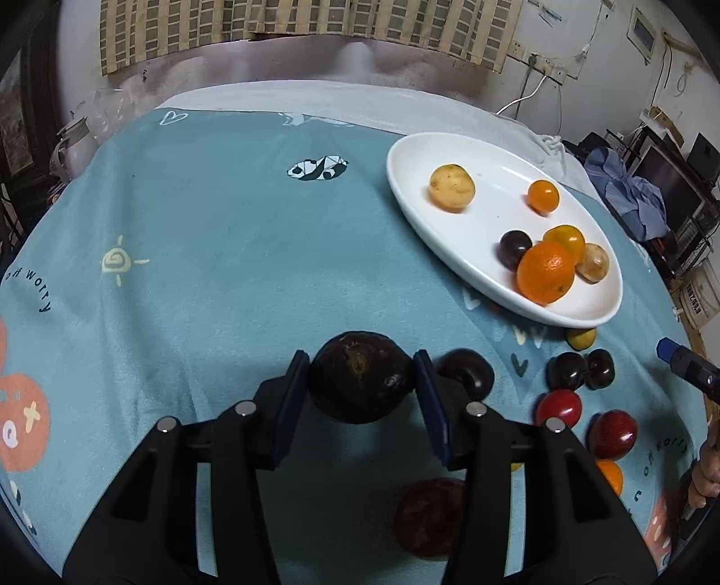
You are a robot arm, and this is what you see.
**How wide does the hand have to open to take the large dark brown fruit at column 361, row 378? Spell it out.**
Four centimetres.

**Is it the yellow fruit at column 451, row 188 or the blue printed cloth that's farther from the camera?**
The yellow fruit.

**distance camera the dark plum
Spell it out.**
Eighteen centimetres.

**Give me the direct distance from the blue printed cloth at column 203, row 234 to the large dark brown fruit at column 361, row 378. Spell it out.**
Fifteen centimetres.

